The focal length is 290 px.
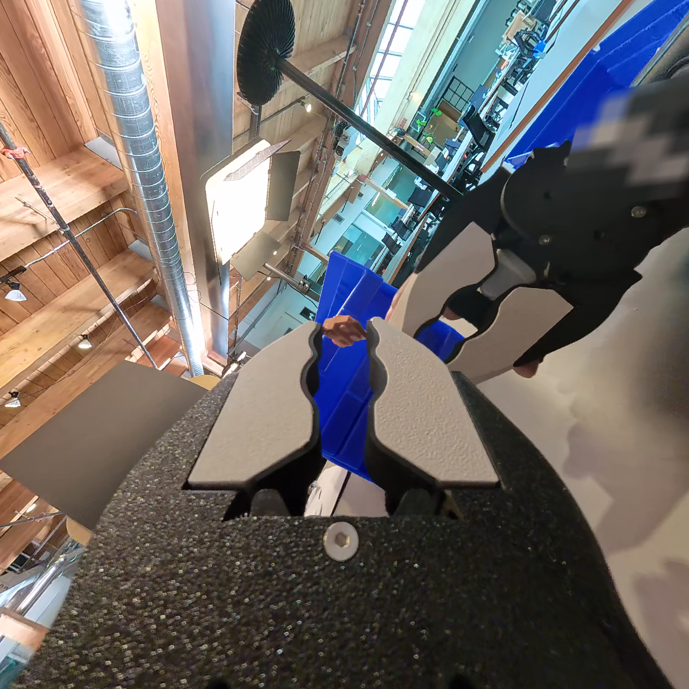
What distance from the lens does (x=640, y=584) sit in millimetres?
132

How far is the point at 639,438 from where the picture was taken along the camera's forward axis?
0.165 m

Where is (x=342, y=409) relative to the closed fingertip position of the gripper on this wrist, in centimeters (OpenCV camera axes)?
(-0.1, 7.7, 15.5)

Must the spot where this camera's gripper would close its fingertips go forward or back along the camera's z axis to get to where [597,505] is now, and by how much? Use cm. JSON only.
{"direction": "forward", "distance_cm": 2.0}

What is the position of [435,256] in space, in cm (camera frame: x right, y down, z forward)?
(4.9, -4.7, 15.5)

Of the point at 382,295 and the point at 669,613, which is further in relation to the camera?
the point at 382,295

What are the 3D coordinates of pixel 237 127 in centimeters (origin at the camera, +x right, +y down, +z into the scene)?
(-134.7, -273.2, 364.6)

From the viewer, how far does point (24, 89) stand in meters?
1.861

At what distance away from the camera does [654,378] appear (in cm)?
17.6

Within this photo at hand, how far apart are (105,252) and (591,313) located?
4.242 metres

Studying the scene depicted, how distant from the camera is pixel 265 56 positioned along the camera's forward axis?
1261mm

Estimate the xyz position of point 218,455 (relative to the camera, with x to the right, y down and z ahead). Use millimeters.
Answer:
(-30, 26, 68)

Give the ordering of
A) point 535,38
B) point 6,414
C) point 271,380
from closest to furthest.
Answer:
point 271,380, point 6,414, point 535,38

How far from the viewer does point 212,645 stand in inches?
1.55

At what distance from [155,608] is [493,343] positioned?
15.3cm

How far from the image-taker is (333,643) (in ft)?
0.129

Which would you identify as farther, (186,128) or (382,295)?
(186,128)

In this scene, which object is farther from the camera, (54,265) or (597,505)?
(54,265)

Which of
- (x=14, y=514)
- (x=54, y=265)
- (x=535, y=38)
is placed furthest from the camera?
(x=535, y=38)

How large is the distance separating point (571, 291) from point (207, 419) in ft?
0.555

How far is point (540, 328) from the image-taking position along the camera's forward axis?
0.474 feet

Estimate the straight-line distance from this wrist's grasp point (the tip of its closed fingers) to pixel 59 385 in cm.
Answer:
510.8

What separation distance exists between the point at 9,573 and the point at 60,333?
422.7 centimetres

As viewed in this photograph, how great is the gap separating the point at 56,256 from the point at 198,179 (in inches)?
60.91

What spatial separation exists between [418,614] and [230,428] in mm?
55

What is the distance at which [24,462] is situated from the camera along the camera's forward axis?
1.790ft

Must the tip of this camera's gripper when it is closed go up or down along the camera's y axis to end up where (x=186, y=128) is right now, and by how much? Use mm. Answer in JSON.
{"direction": "up", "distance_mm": 1669}
